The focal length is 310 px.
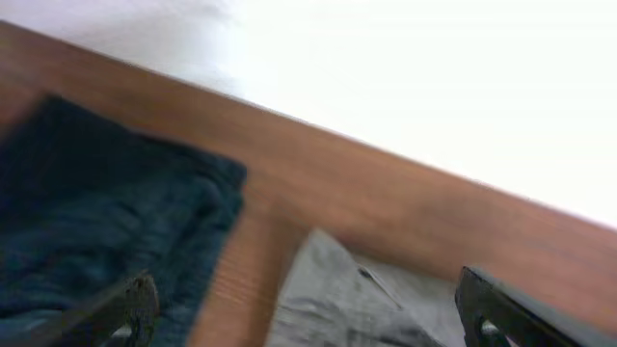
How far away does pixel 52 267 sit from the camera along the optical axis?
251mm

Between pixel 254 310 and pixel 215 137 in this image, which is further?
pixel 215 137

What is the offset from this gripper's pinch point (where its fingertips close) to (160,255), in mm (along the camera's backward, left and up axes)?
(-191, 136, -41)

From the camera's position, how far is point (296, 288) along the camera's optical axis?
0.971 feet

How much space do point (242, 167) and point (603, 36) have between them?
1.176 feet

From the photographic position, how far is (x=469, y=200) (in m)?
0.415

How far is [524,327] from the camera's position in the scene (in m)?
0.067

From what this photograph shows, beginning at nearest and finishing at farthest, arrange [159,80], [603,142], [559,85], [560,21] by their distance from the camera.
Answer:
[560,21], [559,85], [603,142], [159,80]

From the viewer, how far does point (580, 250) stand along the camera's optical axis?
40.4 centimetres

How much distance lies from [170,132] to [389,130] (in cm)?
28.4

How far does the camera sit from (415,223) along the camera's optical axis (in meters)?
0.386

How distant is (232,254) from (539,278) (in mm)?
363

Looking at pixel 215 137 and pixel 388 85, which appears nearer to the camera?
pixel 388 85

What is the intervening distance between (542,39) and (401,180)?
20.9cm

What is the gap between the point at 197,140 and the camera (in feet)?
1.302

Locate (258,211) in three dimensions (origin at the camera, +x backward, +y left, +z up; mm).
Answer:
(-361, 58, -43)

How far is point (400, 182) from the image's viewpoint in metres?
0.414

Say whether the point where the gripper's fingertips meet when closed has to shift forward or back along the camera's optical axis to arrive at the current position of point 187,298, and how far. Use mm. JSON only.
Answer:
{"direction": "forward", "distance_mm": 195}

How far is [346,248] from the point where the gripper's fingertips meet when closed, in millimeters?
268

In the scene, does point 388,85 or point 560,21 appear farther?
point 388,85

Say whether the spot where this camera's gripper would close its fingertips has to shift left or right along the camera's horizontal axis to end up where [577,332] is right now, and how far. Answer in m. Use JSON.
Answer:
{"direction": "right", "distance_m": 0.052}

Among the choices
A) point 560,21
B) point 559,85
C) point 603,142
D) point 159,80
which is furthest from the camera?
point 159,80

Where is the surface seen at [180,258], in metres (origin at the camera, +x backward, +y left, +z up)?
(-0.299, 0.123, -0.081)

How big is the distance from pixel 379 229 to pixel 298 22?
24.9 cm

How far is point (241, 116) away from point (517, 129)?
0.340 metres

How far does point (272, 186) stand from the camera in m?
0.382

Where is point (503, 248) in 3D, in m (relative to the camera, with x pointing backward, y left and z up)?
(-0.387, -0.243, -0.092)
